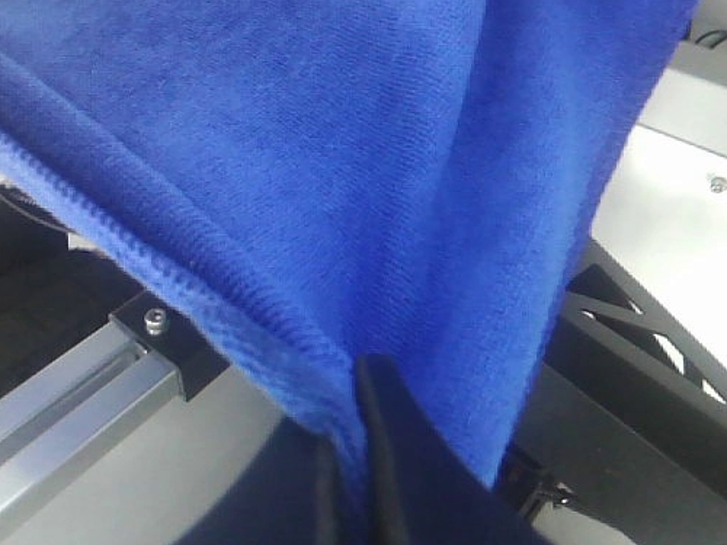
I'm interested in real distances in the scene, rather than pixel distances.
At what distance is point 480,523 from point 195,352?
0.751 feet

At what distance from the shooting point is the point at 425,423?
0.096 m

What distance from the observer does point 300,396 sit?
0.326ft

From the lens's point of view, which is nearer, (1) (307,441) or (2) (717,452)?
(1) (307,441)

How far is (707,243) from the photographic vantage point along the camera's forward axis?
400mm

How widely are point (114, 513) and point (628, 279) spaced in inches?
10.59

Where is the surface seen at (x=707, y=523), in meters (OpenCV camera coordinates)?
(0.118, 0.086, 0.262)

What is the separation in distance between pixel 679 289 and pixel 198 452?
0.287 m

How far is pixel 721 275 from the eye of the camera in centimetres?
40.4

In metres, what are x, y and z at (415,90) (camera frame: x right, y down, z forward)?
(0.012, -0.042, 0.166)

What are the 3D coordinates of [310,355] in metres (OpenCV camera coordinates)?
(-0.008, 0.012, 0.106)

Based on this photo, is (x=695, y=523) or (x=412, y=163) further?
(x=695, y=523)

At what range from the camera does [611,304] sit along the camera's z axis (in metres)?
0.352

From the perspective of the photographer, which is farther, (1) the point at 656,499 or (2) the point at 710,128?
(2) the point at 710,128

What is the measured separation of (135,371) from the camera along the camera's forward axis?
0.287m

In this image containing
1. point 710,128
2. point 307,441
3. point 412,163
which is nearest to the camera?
point 307,441

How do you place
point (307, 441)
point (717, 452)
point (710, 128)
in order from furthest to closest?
point (710, 128) > point (717, 452) > point (307, 441)

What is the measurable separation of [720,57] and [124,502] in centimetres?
35.7

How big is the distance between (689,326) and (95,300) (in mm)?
345

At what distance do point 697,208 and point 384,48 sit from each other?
0.282m

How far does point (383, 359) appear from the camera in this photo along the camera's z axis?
0.119 m

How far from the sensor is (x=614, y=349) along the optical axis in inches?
12.08

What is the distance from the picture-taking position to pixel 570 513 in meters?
0.366
